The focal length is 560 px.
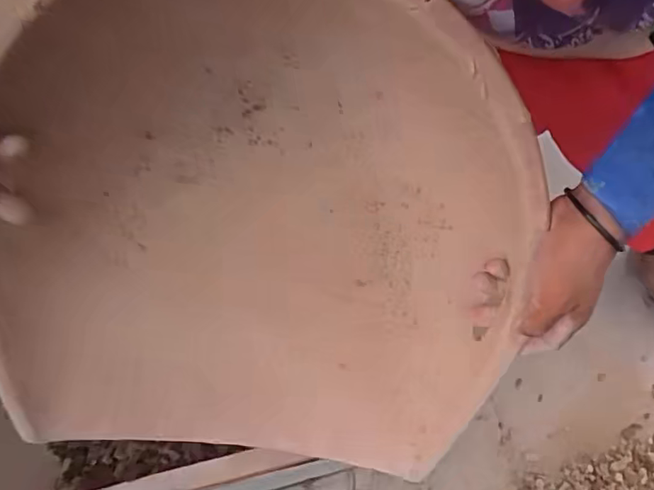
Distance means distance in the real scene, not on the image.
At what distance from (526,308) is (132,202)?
348mm

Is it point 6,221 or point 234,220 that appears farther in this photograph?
point 234,220

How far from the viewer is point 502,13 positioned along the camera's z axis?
15.63 inches

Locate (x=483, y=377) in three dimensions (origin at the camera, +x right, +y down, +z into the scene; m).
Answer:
(0.145, 0.122, 0.490)

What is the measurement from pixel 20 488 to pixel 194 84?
1.041 meters

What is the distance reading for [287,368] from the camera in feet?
1.890

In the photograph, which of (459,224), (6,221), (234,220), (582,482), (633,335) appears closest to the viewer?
(6,221)

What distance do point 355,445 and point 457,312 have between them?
17.1cm

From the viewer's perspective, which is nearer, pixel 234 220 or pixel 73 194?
pixel 73 194

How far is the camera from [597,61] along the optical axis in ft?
1.941

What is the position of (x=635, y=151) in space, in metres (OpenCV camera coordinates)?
(0.218, -0.068, 0.372)

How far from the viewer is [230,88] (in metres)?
0.532

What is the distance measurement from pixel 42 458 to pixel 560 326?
47.10 inches

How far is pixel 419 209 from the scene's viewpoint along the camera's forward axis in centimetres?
53.6

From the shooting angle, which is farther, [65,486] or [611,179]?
[65,486]

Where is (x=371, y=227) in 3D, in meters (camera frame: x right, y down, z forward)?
(0.047, -0.015, 0.555)

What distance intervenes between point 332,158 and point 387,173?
2.10 inches

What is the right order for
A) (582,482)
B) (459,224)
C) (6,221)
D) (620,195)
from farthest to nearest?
1. (582,482)
2. (459,224)
3. (6,221)
4. (620,195)

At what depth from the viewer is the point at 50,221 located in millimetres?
490

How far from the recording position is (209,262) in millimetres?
571

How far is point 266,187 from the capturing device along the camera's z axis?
1.841ft

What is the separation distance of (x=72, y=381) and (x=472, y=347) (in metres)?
0.346

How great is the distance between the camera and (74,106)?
1.642 ft
